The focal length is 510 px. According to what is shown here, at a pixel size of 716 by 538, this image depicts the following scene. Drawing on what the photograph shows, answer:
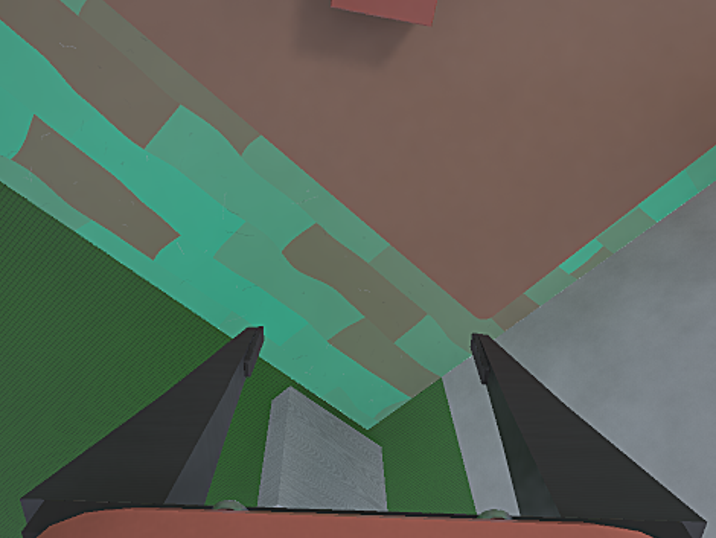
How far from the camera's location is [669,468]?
502 millimetres

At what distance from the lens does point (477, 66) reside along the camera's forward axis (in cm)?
35.1

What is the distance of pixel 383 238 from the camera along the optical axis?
0.423m

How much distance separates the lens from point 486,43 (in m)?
0.343

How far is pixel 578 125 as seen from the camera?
1.237ft

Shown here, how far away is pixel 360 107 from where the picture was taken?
0.363 meters

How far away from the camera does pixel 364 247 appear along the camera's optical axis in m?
0.427

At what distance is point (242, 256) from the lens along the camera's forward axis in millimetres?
427

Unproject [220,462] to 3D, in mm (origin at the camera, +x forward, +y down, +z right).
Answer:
(1824, 672, -482)

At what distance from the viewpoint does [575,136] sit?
38.1 centimetres

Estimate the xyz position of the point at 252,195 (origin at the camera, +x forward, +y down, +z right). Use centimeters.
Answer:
(39.8, -5.8, -8.4)

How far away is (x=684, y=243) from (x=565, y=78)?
40.1 centimetres

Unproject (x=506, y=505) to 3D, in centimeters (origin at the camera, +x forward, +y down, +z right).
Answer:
(60.9, 27.6, 17.4)

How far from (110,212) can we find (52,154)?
2.24 inches
